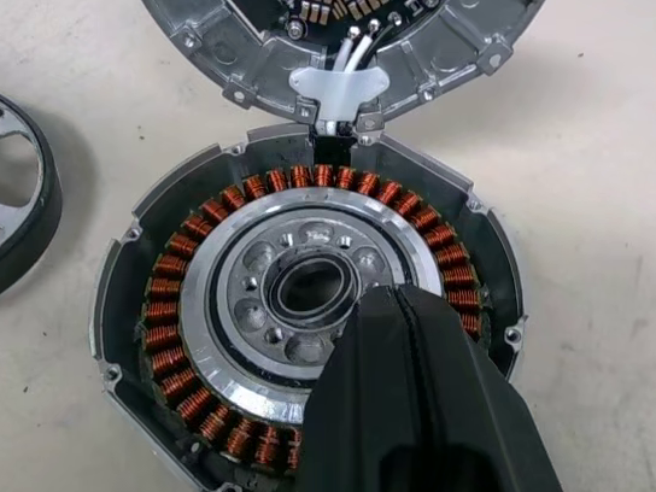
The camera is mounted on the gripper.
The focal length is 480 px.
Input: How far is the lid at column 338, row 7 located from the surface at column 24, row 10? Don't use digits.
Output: seventeen centimetres
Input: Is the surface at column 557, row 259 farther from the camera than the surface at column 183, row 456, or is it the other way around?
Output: the surface at column 557, row 259
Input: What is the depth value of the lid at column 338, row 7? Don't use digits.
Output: eleven centimetres
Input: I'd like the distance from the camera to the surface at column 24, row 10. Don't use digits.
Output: twenty-one centimetres
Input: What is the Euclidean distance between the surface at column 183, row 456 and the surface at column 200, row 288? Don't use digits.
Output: four centimetres
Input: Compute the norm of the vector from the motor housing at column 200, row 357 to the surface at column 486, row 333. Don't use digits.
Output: six centimetres
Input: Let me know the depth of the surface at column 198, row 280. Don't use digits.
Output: eleven centimetres
